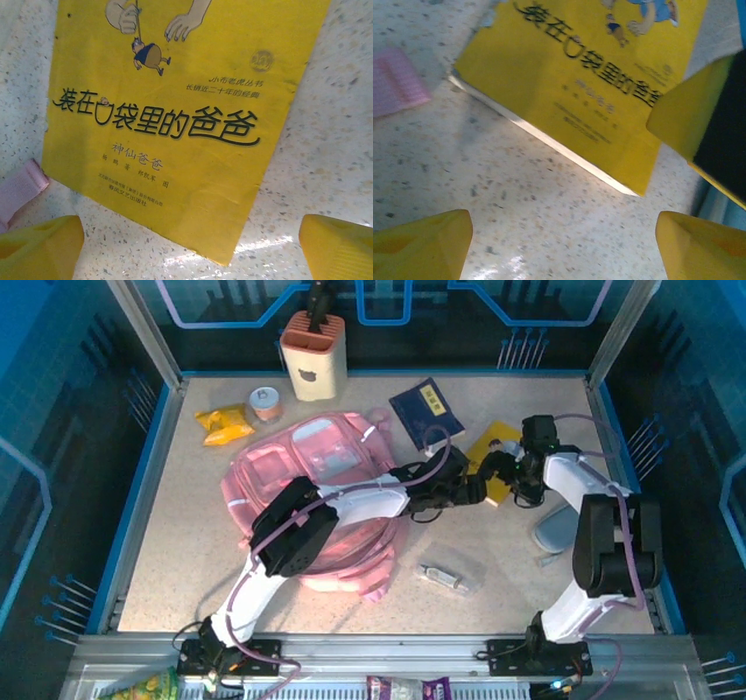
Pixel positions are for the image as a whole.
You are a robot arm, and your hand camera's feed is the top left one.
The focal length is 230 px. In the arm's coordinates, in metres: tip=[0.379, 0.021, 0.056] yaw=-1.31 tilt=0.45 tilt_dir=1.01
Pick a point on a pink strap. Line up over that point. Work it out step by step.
Pink strap: pixel (17, 186)
Where the gripper would land: (210, 196)
Offset right in the picture ≈ -0.165 m
Offset up in the picture ≈ -0.014 m, after correcting for the viewing angle (in raw pixels, the point is above the landing spot)
Picture right, in the arm's axes = (cos(yaw), sin(yaw)) = (cos(-1.31), sin(-1.31)) = (0.258, -0.966)
Picture up, in the arm's axes = (-sin(yaw), cos(yaw)) = (0.966, 0.258)
Move = offset right · picture right + offset up · picture up = -0.165 · (0.258, -0.966) + (-0.014) · (0.966, 0.258) = (-0.056, 0.156) m
Goal = tip + move = (0.379, 0.021) + (-0.056, 0.156) = (0.323, 0.177) m
Distance to move = √((-0.056)² + 0.156²) = 0.166 m
Lined up to begin with (within 0.02 m)? 0.166 ≥ 0.02, so no
